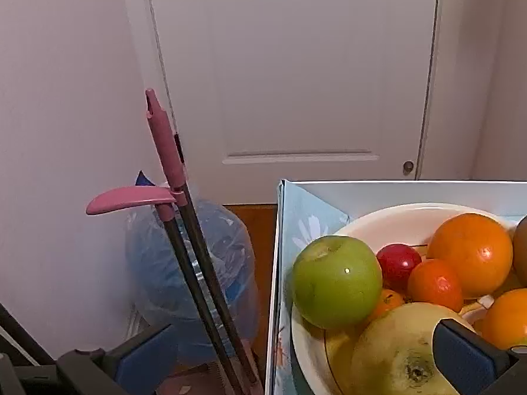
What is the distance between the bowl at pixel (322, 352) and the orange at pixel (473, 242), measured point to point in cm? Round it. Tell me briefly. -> Somewhere around 12 cm.
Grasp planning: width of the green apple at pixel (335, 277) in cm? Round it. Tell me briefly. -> roughly 5 cm
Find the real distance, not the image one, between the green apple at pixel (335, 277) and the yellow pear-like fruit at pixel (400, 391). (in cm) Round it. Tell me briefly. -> 7 cm or so.
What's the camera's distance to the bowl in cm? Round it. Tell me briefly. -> 25 cm from the camera.
